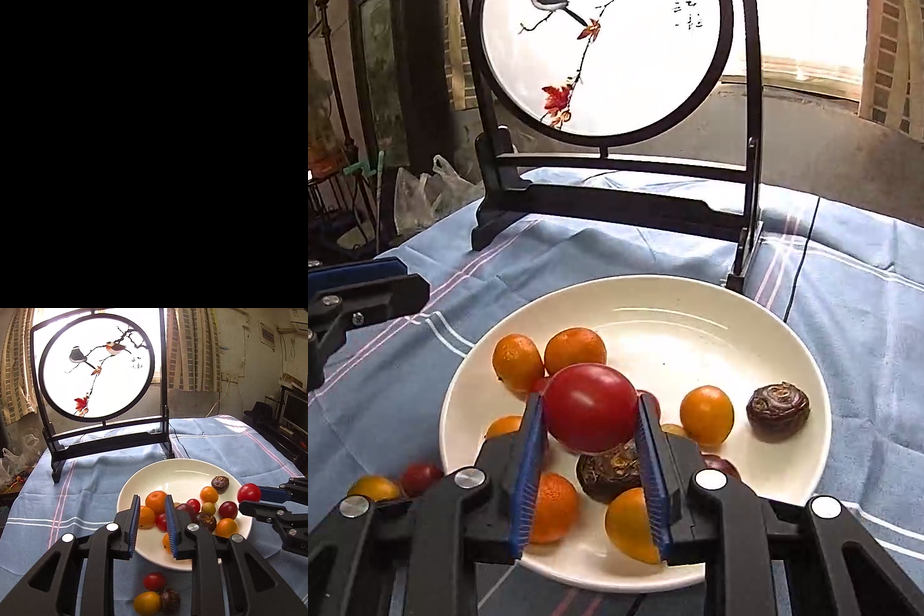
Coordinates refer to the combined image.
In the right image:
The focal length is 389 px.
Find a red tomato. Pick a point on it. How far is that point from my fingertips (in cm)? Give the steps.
Where the fingertips would meet: pixel (594, 414), depth ≈ 12.9 cm
Red tomato: pixel (590, 406), depth ≈ 10.7 cm
Ahead = object depth - fingertip depth = 10.7 - 12.9 = -2.2 cm
Right of the fingertips ≈ -0.1 cm
Down from the fingertips ≈ -0.8 cm
Total distance = sqrt(ahead^2 + right^2 + down^2) = sqrt((-2.2)^2 + (-0.1)^2 + (-0.8)^2) = 2.3 cm
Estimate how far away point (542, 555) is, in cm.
17.1
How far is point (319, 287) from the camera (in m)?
0.141
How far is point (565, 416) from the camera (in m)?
0.109
